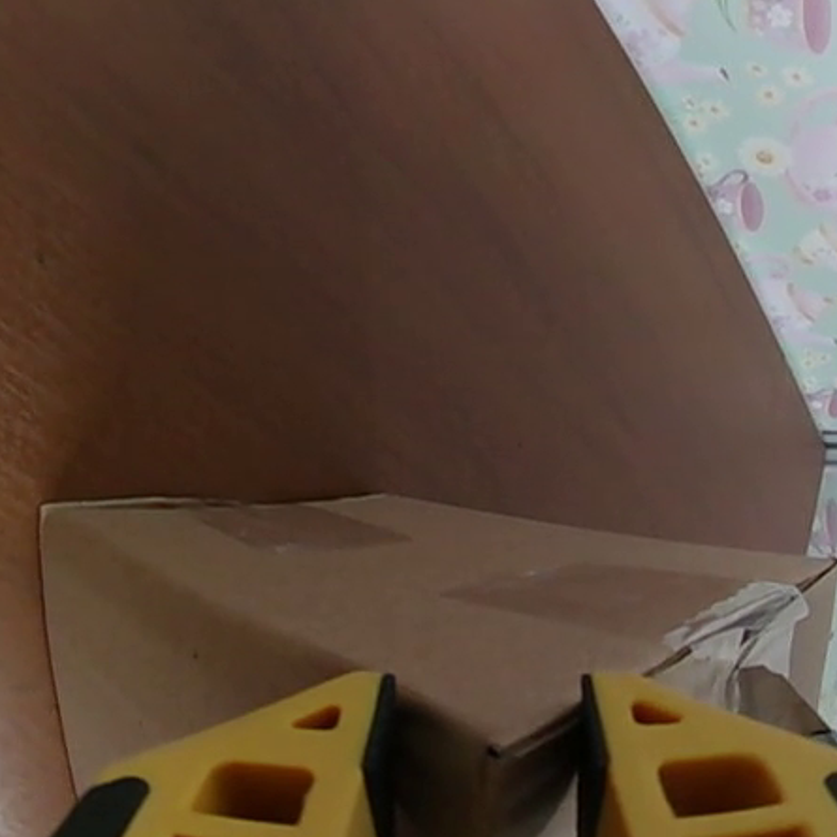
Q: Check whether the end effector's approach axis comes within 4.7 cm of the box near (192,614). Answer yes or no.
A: no
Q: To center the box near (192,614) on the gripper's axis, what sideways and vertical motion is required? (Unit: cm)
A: left: 5.7 cm / down: 2.5 cm
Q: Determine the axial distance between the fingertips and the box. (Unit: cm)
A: 3.1 cm
